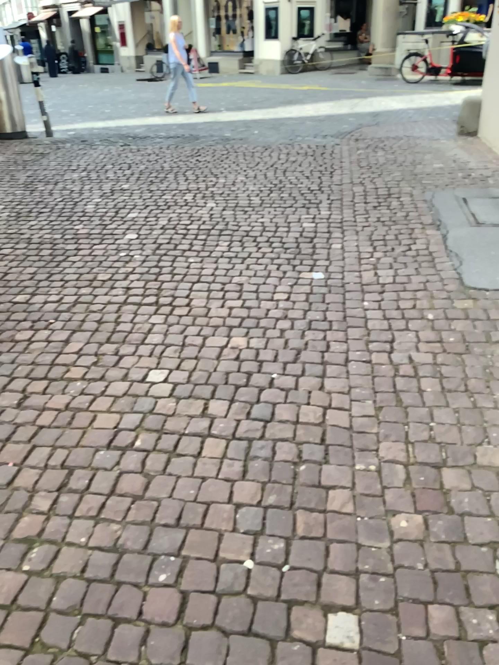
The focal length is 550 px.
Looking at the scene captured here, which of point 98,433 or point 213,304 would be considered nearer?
point 98,433

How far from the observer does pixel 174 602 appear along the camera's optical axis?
158cm

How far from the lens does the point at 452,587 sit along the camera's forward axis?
1573 millimetres

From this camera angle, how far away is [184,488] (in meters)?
1.98

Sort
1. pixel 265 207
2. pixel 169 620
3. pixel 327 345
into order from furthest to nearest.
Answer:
pixel 265 207 > pixel 327 345 > pixel 169 620

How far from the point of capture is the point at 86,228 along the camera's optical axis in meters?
4.61

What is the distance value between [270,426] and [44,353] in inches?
53.3

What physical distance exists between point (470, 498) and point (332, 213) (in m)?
3.18

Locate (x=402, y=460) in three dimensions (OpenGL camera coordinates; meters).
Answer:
(0.58, -0.50, -2.04)

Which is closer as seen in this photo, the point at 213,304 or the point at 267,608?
the point at 267,608

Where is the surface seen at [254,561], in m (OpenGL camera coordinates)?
(0.02, -0.73, -1.68)

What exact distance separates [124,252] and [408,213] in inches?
91.0

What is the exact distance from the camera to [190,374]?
262 centimetres

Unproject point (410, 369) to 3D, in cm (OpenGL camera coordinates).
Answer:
(76, -20, -255)

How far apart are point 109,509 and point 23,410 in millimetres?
798

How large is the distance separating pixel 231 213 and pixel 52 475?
3.13 m

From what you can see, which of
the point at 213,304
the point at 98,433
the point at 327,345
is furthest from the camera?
the point at 213,304

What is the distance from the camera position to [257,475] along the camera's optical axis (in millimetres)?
2008

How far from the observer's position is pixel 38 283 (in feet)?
12.2

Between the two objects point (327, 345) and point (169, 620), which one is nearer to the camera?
point (169, 620)

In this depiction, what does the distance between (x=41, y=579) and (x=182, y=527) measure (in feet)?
1.48

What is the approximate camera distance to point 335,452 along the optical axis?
210cm

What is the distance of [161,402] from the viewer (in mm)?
2439
